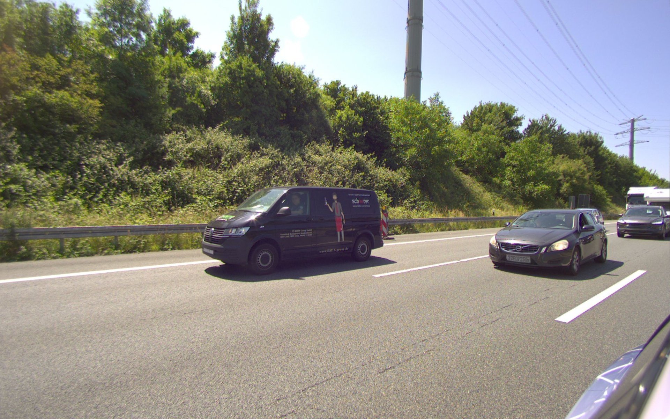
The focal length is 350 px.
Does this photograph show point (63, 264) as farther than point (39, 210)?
No

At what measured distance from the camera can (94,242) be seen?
34.5 ft

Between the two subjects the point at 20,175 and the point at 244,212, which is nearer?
the point at 244,212

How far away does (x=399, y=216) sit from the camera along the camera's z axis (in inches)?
789

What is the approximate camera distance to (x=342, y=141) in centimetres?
2770

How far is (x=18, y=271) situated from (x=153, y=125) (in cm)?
1315

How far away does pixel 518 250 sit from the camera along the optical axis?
783cm

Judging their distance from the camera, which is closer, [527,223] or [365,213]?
[365,213]

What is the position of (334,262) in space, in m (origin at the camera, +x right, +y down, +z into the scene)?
(0.09, 1.41, 8.97)

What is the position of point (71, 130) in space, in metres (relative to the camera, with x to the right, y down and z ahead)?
(-10.82, -3.03, 14.46)

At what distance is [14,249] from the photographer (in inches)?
364

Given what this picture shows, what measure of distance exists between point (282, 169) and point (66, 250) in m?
12.6

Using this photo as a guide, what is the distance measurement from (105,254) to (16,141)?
292 inches

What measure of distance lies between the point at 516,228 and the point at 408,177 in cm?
1781

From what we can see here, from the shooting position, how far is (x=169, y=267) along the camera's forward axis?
26.1ft

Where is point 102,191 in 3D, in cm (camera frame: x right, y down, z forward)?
(-888, -54, 1349)

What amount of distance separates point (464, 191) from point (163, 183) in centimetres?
2707

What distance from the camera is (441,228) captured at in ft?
71.4

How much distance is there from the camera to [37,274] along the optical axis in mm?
7128

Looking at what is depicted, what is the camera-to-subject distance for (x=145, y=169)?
1589cm

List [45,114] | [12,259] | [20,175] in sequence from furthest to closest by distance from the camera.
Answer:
1. [45,114]
2. [20,175]
3. [12,259]

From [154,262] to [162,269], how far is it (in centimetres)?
98

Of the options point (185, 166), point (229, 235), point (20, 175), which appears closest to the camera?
point (229, 235)
